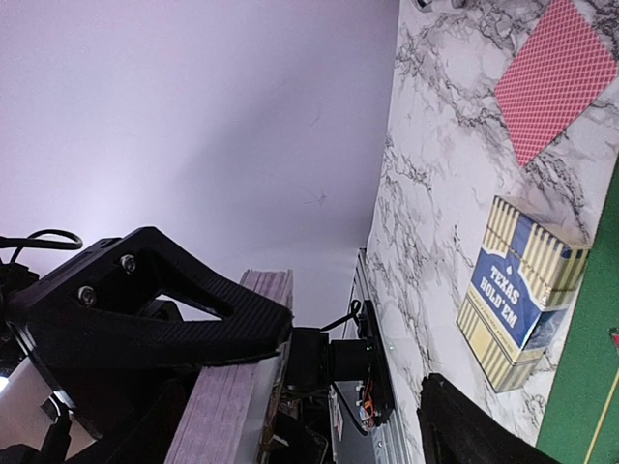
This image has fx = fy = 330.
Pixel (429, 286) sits 0.29 meters from the camera.
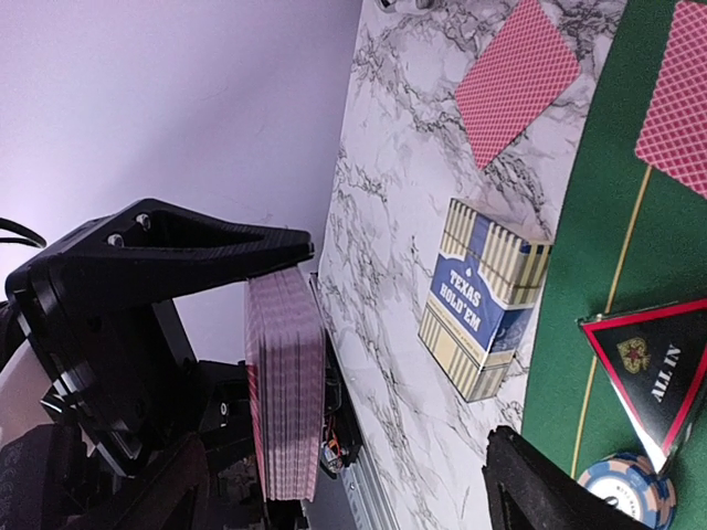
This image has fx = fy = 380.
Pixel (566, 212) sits 0.14 meters from the camera.
